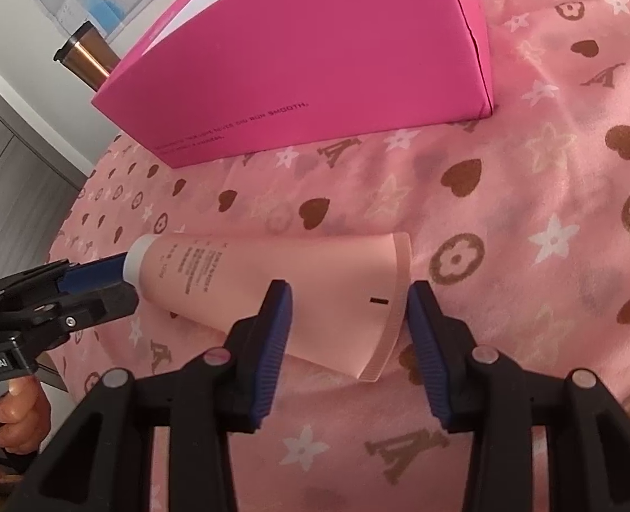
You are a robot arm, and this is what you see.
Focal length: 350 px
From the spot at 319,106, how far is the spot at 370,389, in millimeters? It's about 143 millimeters.
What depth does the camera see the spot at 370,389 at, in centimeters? Looks like 12.1 centimeters.
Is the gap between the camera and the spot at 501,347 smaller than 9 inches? Yes
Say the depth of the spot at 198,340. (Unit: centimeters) 18.4 centimeters from the camera.
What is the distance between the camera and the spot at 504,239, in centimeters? Roughly 11.6 centimeters.
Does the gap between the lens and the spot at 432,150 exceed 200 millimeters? No
